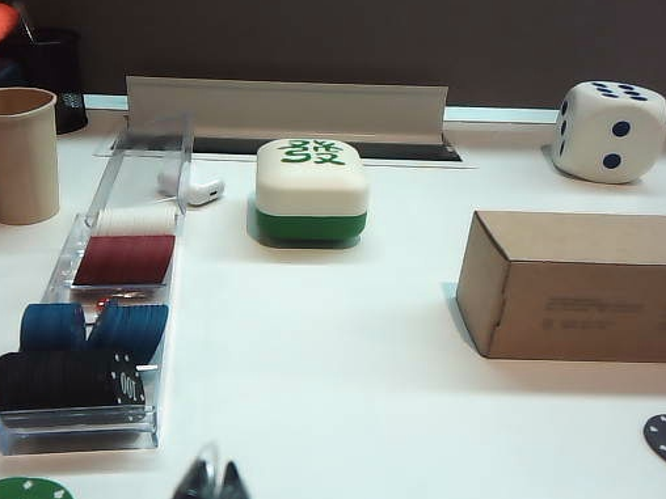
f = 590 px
Left or right of the claw is the brown cardboard box seen at column 555, row 286?
Answer: Right
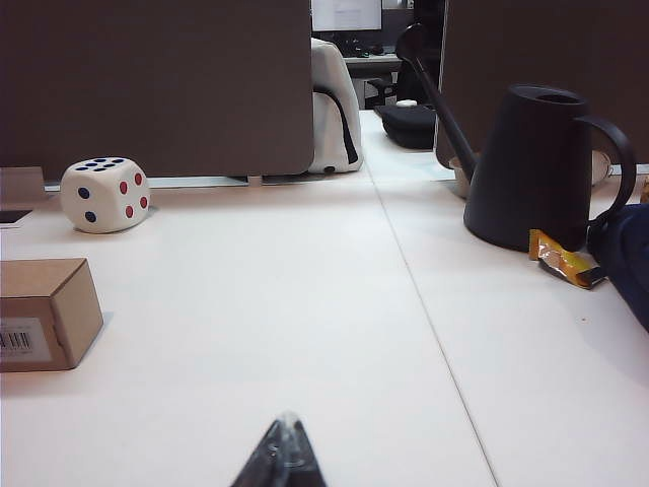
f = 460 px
Left or right of the claw is the brown cardboard box seen at column 51, row 314?
Answer: Left
